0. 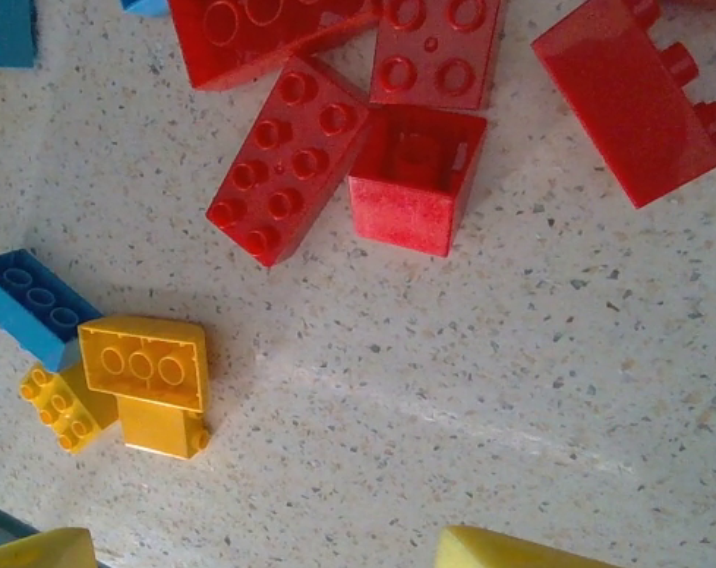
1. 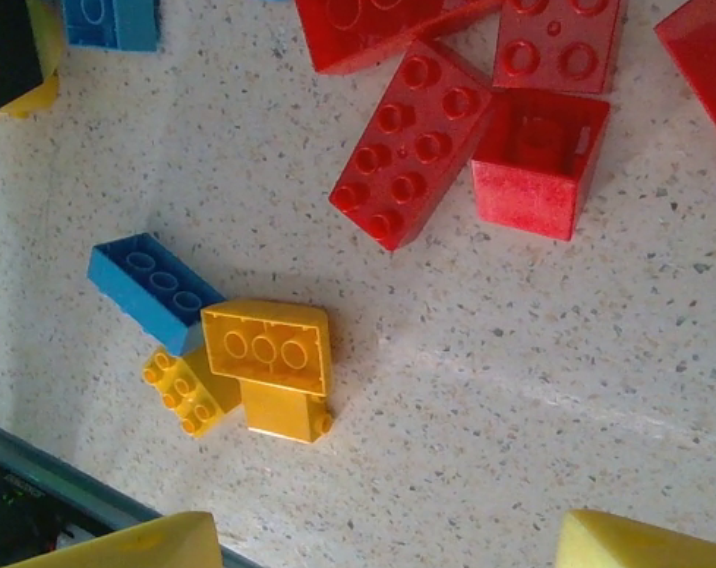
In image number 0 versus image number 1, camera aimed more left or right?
right
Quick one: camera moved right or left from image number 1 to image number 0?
right
